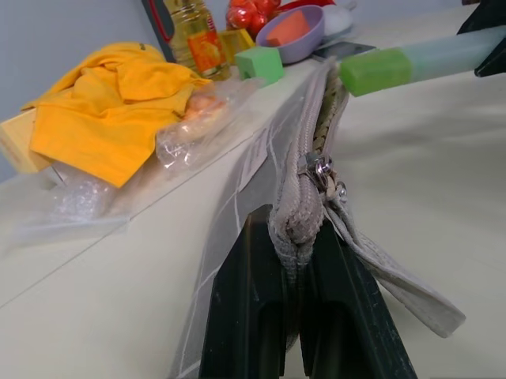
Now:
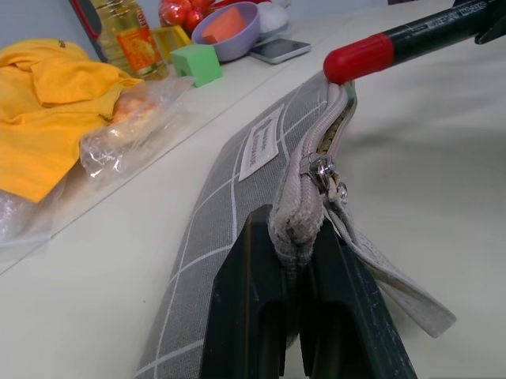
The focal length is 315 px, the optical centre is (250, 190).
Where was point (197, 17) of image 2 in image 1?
[261, 21]
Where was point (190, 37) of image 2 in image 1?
[254, 40]
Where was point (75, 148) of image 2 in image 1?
[151, 141]
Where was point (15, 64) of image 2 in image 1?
[104, 65]
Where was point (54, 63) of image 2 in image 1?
[136, 64]
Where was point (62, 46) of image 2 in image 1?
[143, 48]
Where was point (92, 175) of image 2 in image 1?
[165, 166]
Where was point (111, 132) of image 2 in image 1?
[183, 128]
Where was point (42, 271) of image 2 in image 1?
[123, 247]
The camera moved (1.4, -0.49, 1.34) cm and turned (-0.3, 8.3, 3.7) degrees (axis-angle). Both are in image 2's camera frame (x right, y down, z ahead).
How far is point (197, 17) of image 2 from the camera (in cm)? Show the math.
In image 1: (261, 21)
Lens distortion: small
Without the rotation = (261, 21) rotated by (0.3, -8.3, -3.7) degrees = (204, 19)
Disparity in x = 204 - 197 = 7 px, too small to triangulate
Depth ≈ 59.1 cm
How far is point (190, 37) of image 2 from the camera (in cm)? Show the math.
In image 1: (254, 40)
Lens distortion: small
Without the rotation = (254, 40) rotated by (0.3, -8.3, -3.7) degrees = (198, 38)
Disparity in x = 198 - 190 = 8 px, too small to triangulate
Depth ≈ 60.1 cm
